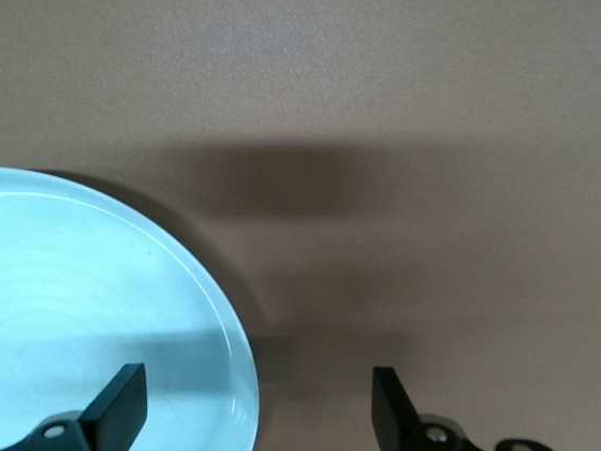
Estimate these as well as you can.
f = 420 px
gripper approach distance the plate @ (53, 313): 1.1 cm
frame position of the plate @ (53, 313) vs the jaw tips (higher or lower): Higher
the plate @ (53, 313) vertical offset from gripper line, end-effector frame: Up 2.4 cm
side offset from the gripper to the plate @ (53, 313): Left 8.8 cm
